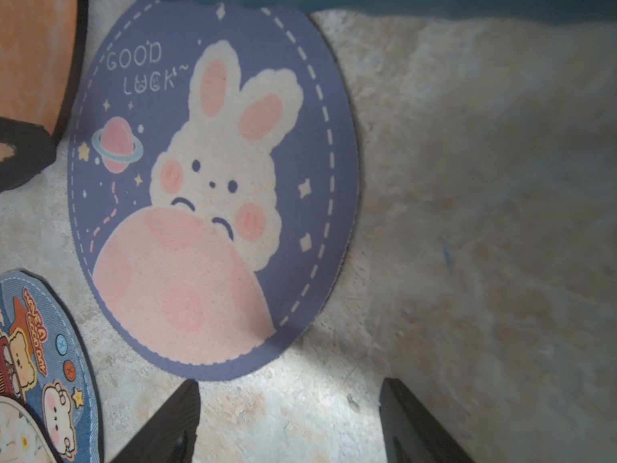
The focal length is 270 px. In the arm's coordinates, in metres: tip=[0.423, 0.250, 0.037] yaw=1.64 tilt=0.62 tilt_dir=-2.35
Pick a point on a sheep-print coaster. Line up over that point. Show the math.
Sheep-print coaster: at (214, 147)
Going straight down, the gripper lands at: (311, 364)
Gap right in the picture: about -0.047 m
Gap up in the picture: about 0.086 m
Picture right, in the arm's axes = (cos(yaw), sin(yaw)) = (cos(1.64), sin(1.64)) = (-0.069, 0.998)
Picture up, in the arm's axes = (-sin(yaw), cos(yaw)) = (-0.998, -0.069)
Move = gap right * picture right + gap up * picture up = -0.047 * (-0.069, 0.998) + 0.086 * (-0.998, -0.069) = (-0.083, -0.053) m
Goal = tip + move = (0.423, 0.250) + (-0.083, -0.053) = (0.340, 0.197) m
Distance to move = sqrt((-0.083)^2 + (-0.053)^2) = 0.098 m
Lined up before the move (within 0.02 m)? 0.098 >= 0.02, so no
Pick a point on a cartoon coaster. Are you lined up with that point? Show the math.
Cartoon coaster: at (29, 359)
Going straight down, the gripper lands at: (311, 364)
Gap right in the picture: about -0.235 m
Gap up in the picture: about -0.046 m
Picture right, in the arm's axes = (cos(yaw), sin(yaw)) = (cos(1.64), sin(1.64)) = (-0.069, 0.998)
Picture up, in the arm's axes = (-sin(yaw), cos(yaw)) = (-0.998, -0.069)
Move = gap right * picture right + gap up * picture up = -0.235 * (-0.069, 0.998) + (-0.046) * (-0.998, -0.069) = (0.062, -0.231) m
Goal = tip + move = (0.423, 0.250) + (0.062, -0.231) = (0.485, 0.019) m
Distance to move = sqrt(0.062^2 + (-0.231)^2) = 0.239 m
Lined up (within 0.02 m)? 0.239 >= 0.02, so no
